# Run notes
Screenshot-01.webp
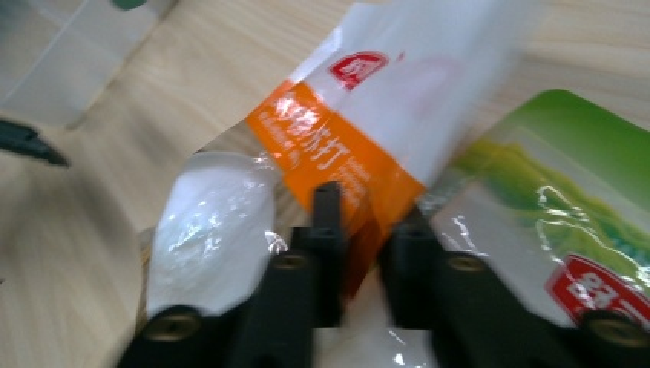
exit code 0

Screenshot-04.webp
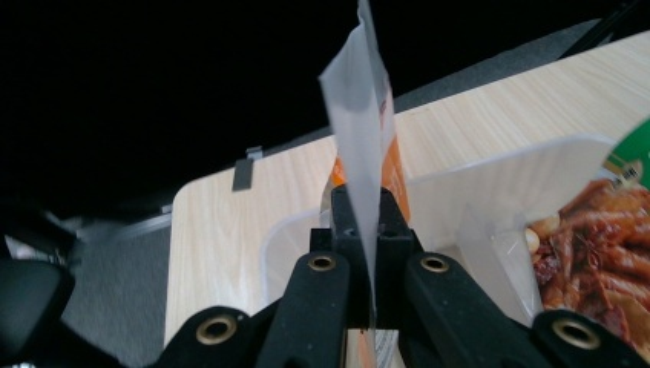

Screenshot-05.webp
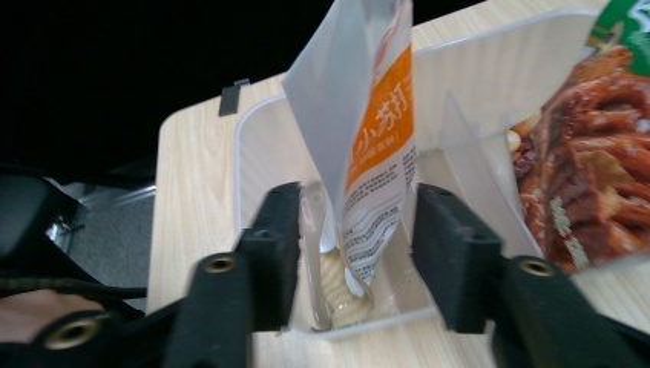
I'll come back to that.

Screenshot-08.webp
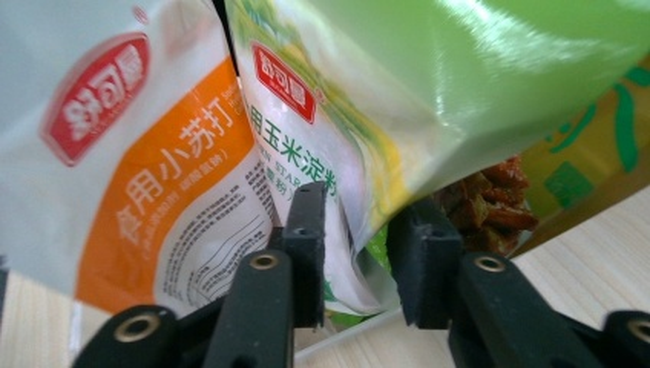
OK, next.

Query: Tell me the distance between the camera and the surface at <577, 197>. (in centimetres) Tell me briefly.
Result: Approximately 10.9 cm.
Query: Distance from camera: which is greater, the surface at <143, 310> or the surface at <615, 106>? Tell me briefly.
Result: That would be the surface at <615, 106>.
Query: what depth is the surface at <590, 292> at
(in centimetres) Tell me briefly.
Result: The camera is 19.8 cm from the surface at <590, 292>.
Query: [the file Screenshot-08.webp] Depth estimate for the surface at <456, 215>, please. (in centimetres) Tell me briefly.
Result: The surface at <456, 215> sits about 17.1 cm away.
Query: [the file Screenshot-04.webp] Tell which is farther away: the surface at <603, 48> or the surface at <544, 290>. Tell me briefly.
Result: The surface at <603, 48>, it's more distant.
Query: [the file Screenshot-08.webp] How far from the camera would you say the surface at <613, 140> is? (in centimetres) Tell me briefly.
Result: Estimated at 10.1 cm.
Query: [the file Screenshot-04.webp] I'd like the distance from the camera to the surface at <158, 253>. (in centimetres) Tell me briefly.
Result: It's roughly 113.0 cm from the lens.
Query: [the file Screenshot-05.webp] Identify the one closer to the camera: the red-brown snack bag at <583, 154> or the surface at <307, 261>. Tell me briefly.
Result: The red-brown snack bag at <583, 154> is nearer.
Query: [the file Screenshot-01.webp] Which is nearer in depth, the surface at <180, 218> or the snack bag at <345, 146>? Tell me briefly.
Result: Closer: the snack bag at <345, 146>
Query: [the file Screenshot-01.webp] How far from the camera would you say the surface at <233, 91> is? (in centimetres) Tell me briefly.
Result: Roughly 22.8 cm.
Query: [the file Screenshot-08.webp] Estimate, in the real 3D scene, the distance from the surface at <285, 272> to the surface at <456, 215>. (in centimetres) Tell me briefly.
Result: 12.9 cm
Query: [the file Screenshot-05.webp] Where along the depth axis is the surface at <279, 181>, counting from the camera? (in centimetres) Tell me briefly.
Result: Estimated at 24.9 cm.
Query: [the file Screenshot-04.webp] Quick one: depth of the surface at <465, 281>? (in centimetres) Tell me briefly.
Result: Depth: 6.4 cm.
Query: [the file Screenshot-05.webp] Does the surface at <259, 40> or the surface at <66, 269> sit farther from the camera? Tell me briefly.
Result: That's the surface at <259, 40>.
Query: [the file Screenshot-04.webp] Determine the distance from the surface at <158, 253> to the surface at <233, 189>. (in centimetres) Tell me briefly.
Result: My estimate is 92.1 cm.
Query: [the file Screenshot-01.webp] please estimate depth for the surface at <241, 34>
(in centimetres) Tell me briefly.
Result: It's roughly 24.6 cm from the lens.
